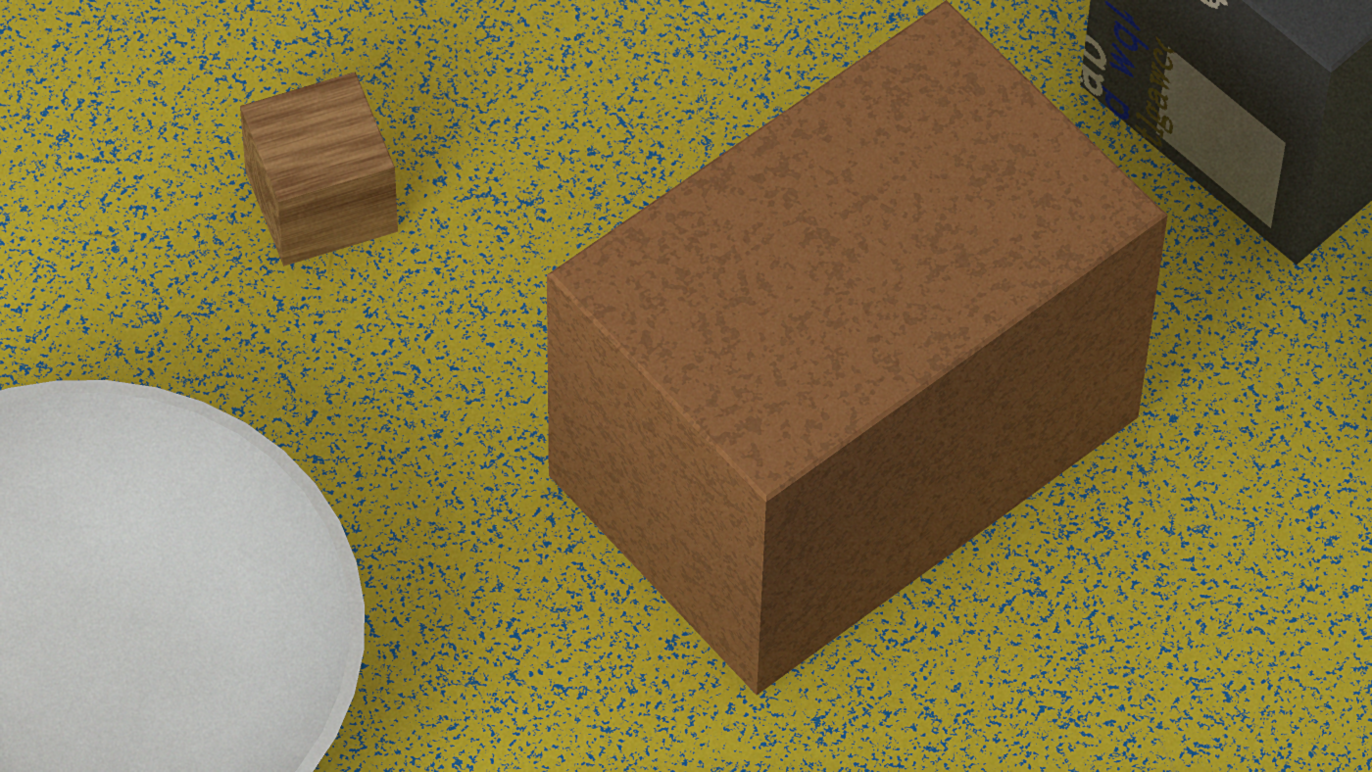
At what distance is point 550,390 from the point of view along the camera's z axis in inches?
51.05

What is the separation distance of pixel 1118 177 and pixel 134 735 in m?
0.232

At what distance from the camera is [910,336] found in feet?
4.109

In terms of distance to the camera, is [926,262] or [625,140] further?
[625,140]

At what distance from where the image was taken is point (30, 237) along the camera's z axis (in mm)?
1358

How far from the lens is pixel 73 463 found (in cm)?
130.8

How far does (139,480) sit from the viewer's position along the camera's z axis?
4.293 feet

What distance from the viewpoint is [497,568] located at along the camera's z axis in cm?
131.7

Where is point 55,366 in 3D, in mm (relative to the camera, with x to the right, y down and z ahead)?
(-135, -4, 1341)

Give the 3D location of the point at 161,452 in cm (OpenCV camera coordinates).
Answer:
(-10.9, 1.4, 130.5)

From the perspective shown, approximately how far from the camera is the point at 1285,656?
1.308 meters

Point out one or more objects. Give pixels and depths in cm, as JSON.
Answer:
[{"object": "block", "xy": [319, 168], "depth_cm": 133.7}]

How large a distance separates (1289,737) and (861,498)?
0.108m

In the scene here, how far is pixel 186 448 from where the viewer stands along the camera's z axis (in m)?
1.303

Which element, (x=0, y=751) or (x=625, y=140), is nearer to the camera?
(x=0, y=751)

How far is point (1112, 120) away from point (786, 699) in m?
0.163

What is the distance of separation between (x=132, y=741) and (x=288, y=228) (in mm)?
123
